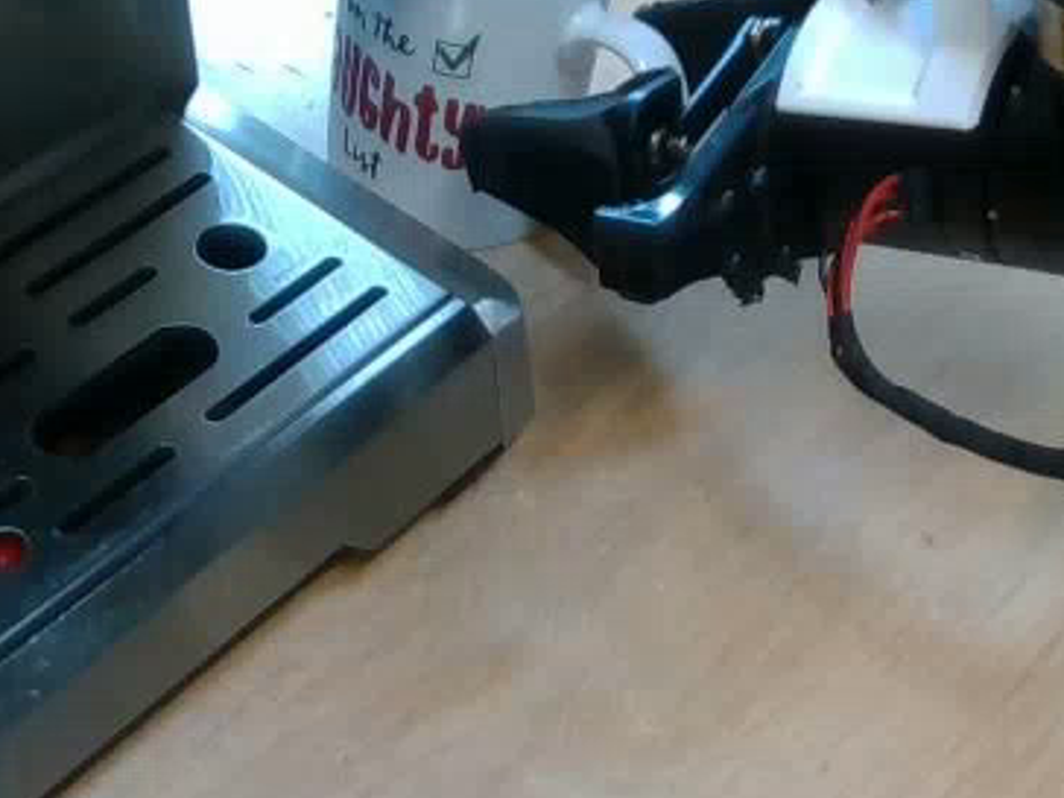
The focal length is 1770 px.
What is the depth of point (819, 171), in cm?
42.5
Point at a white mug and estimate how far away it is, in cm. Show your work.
Location: (466, 24)
Edges: (337, 48), (667, 48)
Apparent span = 667 - 337 = 330 px
Actual span: about 9.9 cm
Distance from the camera = focal length * actual span / apparent span = 1770 * 9.9 / 330 = 53.1 cm
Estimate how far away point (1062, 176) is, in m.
0.386
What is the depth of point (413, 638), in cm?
46.2
